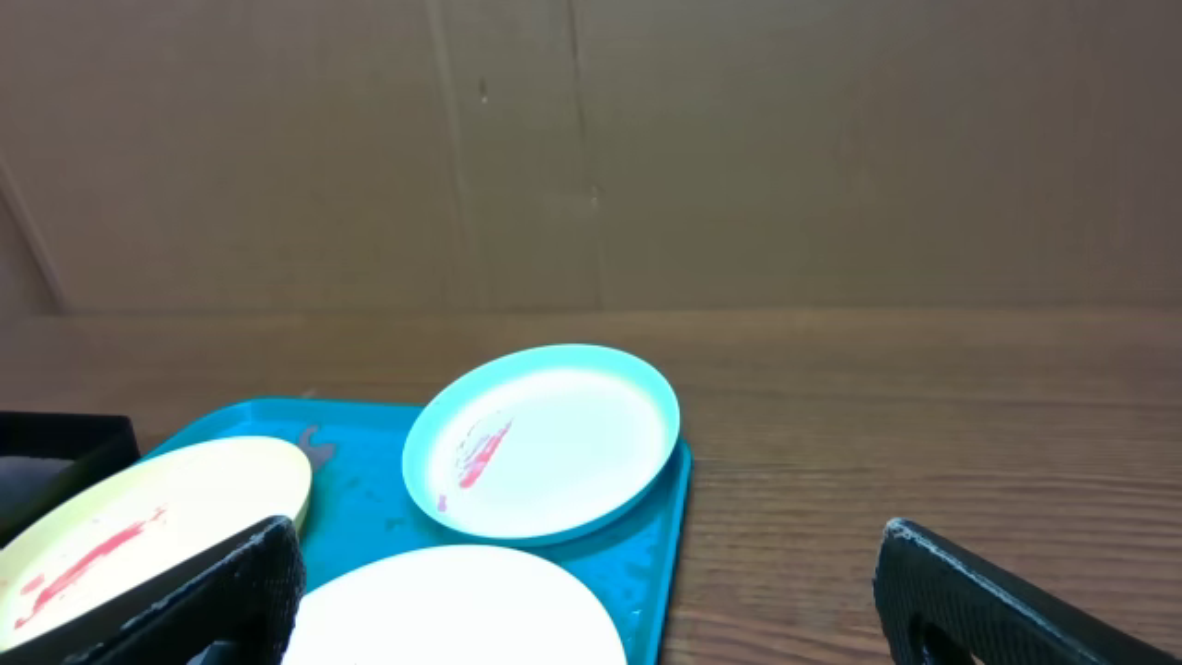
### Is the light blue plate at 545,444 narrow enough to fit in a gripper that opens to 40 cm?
Yes

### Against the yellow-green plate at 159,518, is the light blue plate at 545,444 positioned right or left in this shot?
Right

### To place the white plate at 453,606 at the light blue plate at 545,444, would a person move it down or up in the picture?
Up

